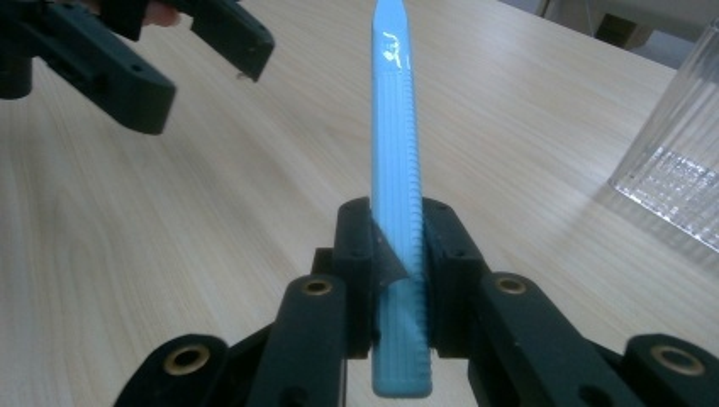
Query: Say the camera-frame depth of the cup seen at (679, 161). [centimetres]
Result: Approximately 20.9 centimetres
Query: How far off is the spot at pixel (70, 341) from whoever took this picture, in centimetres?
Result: Approximately 16.8 centimetres
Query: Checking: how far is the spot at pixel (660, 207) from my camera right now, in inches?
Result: Approximately 9.0 inches
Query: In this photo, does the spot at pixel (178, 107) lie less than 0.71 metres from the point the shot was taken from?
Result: Yep
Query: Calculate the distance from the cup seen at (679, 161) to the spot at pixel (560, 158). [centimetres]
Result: Approximately 7.0 centimetres
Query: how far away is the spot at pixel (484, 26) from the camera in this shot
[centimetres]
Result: Approximately 42.5 centimetres
